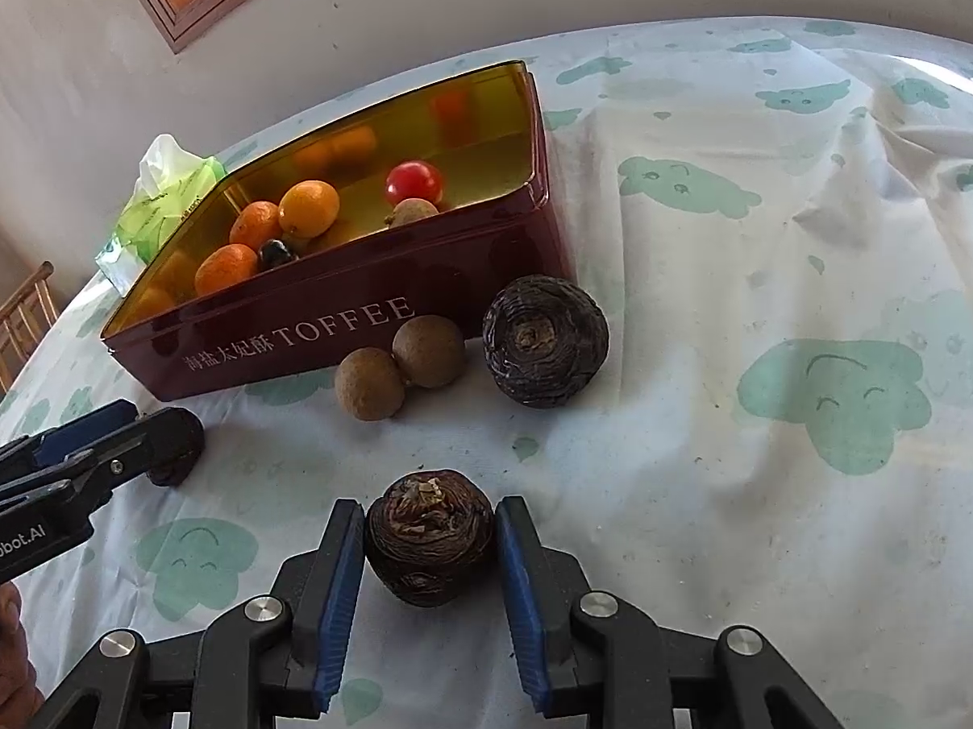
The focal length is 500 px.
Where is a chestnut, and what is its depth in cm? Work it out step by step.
Location: (430, 537)
Edges: (378, 578), (484, 493)
Size in the image = sqrt((484 - 378)^2 + (578 - 493)^2) = 136 px
Physical size ≈ 3.2 cm
Depth = focal length * physical size / size in the image = 500 * 3.2 / 136 = 11.8 cm
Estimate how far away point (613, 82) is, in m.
0.289
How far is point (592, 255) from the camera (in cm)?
17.9
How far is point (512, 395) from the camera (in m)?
0.143
